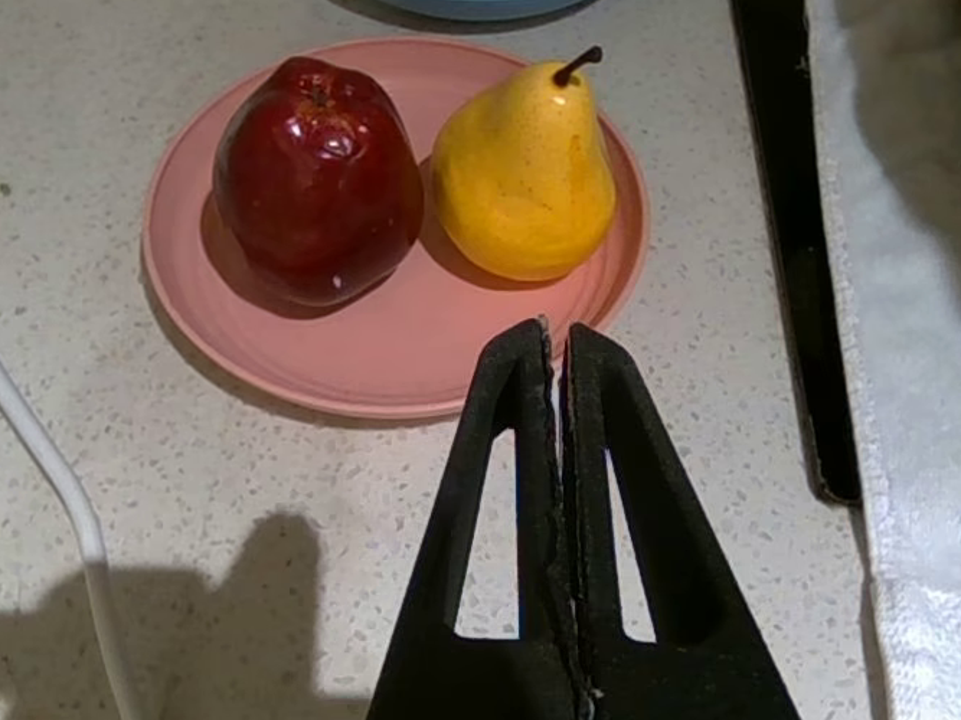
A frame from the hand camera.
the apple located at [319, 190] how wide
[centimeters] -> 7.1 centimeters
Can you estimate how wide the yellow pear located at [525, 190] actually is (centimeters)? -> 6.5 centimeters
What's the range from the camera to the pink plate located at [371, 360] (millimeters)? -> 358 millimeters
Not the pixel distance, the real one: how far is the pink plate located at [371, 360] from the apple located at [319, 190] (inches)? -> 2.8 inches
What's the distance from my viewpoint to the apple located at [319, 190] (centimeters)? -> 31.6 centimeters
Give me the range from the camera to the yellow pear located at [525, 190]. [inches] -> 13.3 inches
